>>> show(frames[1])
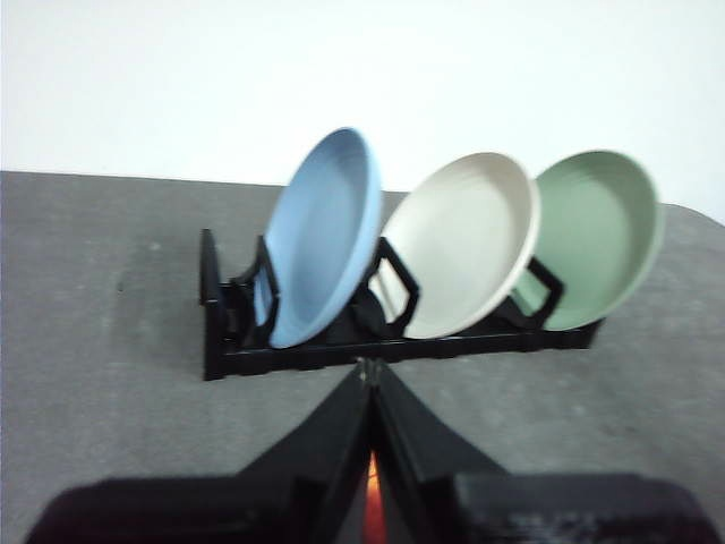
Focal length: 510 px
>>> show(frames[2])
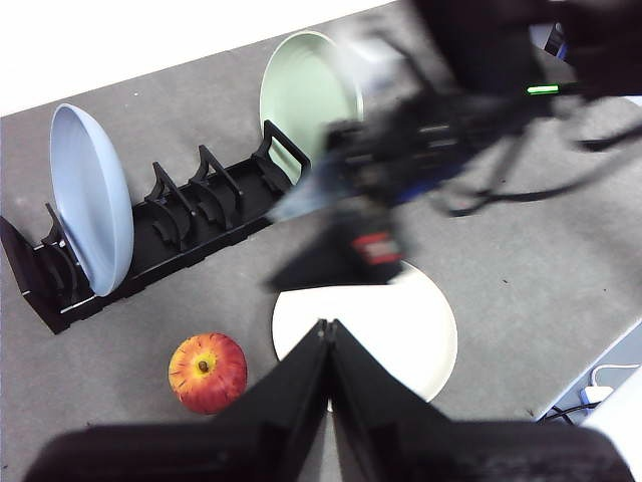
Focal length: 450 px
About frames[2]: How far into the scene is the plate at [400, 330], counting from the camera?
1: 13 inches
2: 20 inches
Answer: 2
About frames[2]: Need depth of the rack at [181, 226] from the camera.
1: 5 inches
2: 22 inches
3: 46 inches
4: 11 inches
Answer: 2
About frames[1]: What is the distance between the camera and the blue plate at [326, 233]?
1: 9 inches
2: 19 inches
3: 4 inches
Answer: 2
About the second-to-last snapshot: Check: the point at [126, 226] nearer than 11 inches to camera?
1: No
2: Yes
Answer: 1
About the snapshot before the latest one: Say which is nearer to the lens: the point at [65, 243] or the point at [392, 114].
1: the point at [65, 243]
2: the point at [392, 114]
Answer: 1
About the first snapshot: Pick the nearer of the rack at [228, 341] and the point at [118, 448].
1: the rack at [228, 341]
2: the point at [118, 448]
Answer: 2
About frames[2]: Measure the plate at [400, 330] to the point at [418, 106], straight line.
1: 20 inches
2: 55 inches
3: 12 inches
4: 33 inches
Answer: 3
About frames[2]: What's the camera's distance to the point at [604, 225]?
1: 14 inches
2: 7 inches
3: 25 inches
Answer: 3
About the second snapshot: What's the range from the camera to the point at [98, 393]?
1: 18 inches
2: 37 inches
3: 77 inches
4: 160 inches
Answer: 1
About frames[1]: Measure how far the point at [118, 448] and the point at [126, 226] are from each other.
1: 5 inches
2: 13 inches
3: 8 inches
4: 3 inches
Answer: 2
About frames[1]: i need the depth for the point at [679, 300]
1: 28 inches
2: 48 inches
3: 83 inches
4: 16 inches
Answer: 1
